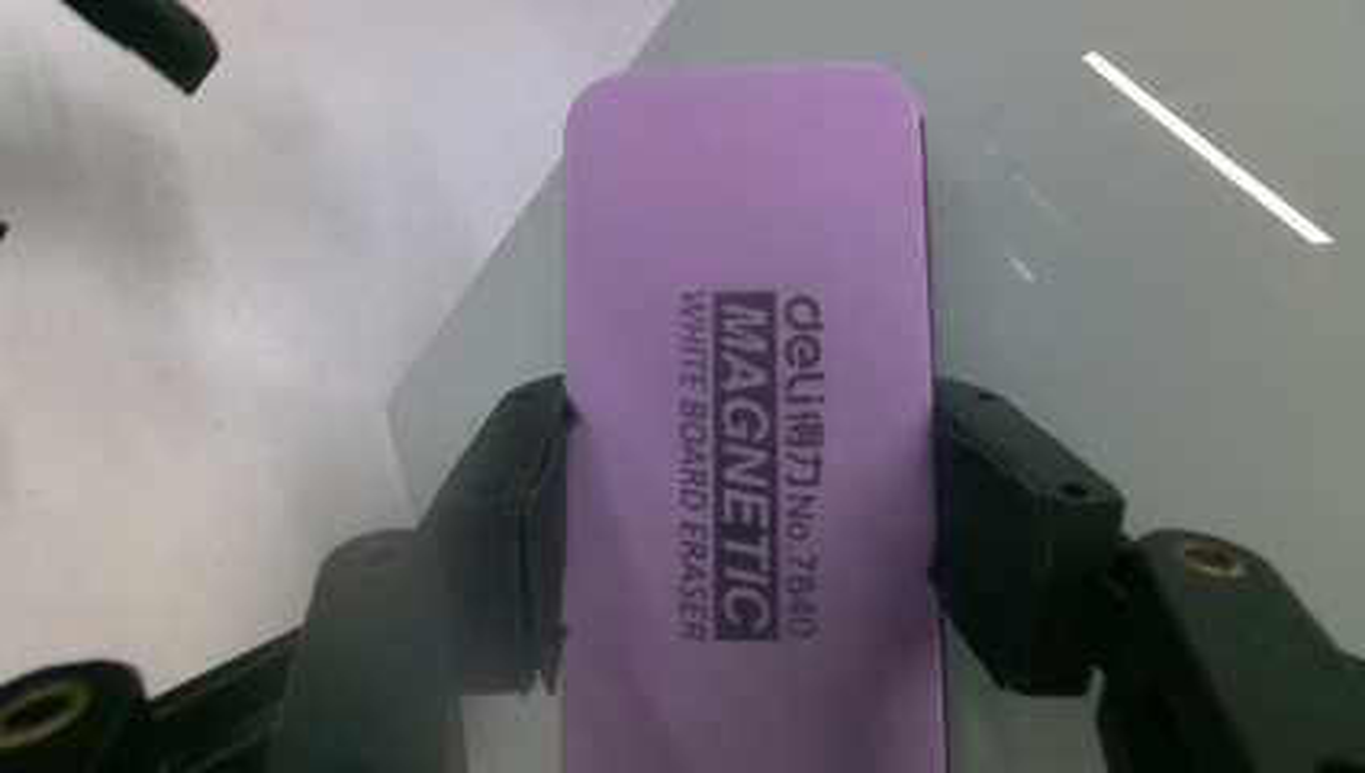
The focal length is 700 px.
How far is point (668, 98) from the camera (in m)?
0.09
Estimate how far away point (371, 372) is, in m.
0.24
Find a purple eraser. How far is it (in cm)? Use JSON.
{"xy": [754, 658], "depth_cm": 8.8}
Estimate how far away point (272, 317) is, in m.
0.24
